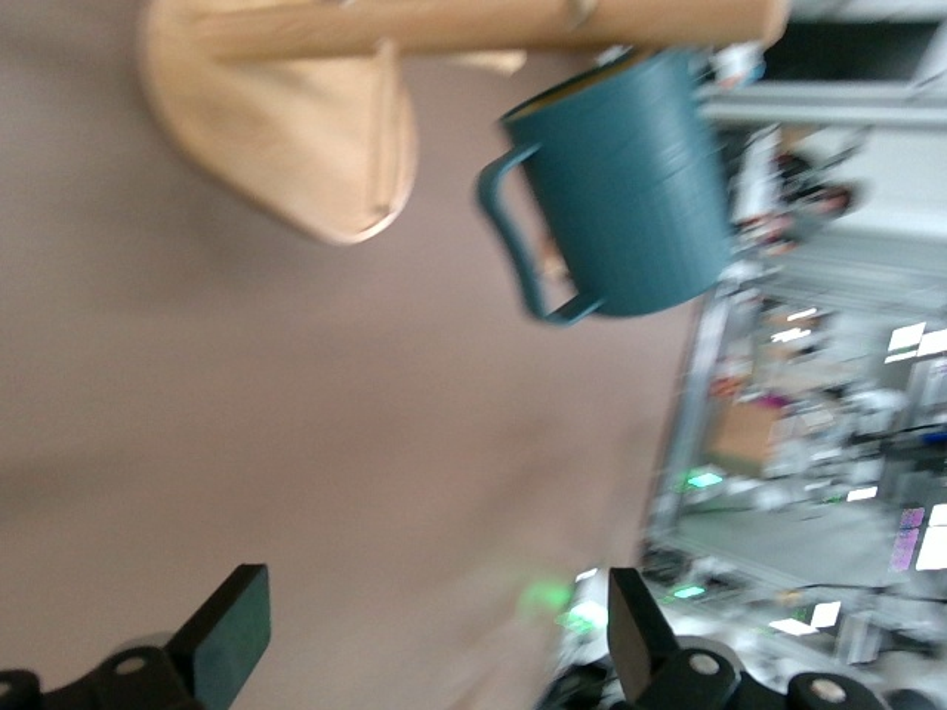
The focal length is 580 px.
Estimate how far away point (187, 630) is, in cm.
11.6
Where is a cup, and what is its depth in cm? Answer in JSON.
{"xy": [613, 147], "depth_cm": 22.0}
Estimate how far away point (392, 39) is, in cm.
24.2
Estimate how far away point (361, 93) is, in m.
0.415
